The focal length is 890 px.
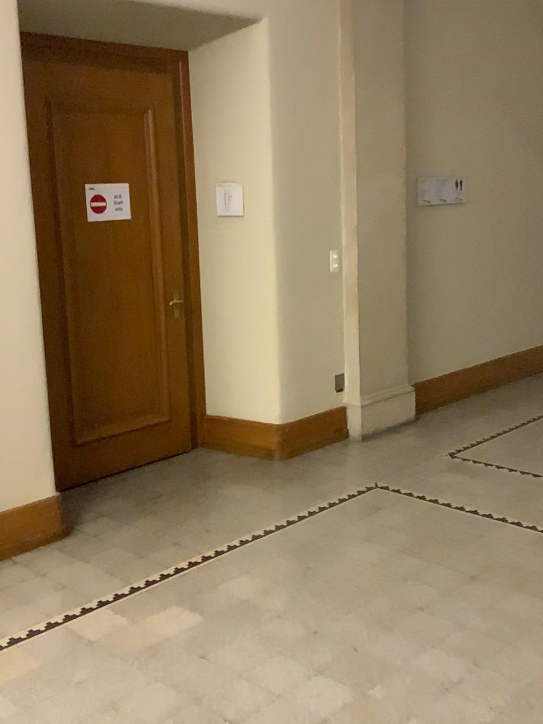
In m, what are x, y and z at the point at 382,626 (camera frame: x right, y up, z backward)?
(0.43, -1.02, -3.46)

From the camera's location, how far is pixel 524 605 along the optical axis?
3.56m

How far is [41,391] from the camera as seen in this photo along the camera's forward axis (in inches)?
175

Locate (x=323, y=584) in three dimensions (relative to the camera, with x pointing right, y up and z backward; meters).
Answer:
(0.22, -0.95, -3.84)

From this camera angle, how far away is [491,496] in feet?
15.7

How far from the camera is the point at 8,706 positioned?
10.0 ft

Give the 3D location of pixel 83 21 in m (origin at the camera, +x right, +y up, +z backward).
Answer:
(-0.98, 1.79, -4.63)

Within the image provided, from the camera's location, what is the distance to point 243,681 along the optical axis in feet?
10.3

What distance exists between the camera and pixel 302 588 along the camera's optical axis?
3.81m

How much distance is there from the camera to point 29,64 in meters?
4.68

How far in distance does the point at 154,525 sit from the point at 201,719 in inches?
68.2

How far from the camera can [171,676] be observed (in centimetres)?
319

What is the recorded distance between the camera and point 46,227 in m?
4.88
